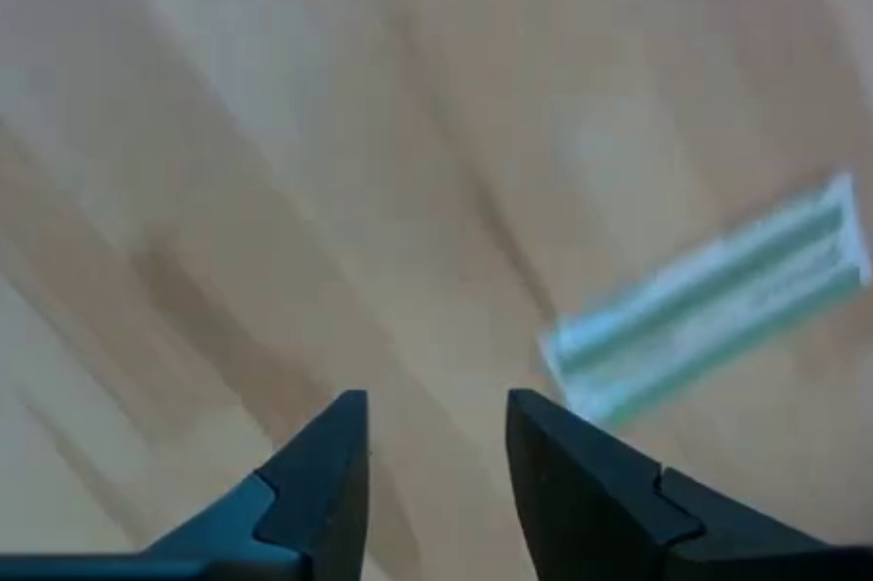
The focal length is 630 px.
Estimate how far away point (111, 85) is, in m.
0.145
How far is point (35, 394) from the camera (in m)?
0.167
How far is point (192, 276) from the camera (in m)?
0.160
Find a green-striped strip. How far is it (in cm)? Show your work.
Position in the image: (705, 304)
Endpoints: (561, 388), (862, 230)
Size in the image = √((862 - 561)² + (388 - 230)²) = 340 px
Physical size ≈ 9.0 cm
Distance = focal length · physical size / size in the image = 630 · 9.0 / 340 = 16.7 cm
